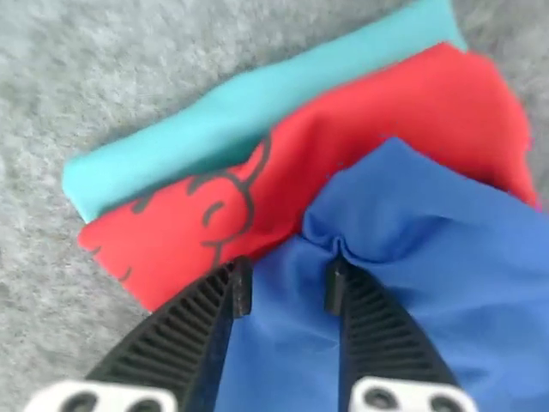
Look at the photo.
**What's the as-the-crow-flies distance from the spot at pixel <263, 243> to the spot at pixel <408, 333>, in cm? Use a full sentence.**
The distance of the spot at pixel <263, 243> from the spot at pixel <408, 333> is about 5.8 cm.

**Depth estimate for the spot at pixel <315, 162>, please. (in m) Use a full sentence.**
The z-distance from the camera to the spot at pixel <315, 162> is 0.123 m.

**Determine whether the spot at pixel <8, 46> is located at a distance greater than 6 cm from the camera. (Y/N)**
Y

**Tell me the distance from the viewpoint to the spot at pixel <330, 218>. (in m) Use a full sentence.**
The spot at pixel <330, 218> appears at a camera distance of 0.123 m.

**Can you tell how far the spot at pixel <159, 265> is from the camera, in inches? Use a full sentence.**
The distance between the lens and the spot at pixel <159, 265> is 5.3 in.

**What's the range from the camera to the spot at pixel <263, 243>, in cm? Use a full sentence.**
From the viewpoint of this photo, the spot at pixel <263, 243> is 13.5 cm away.

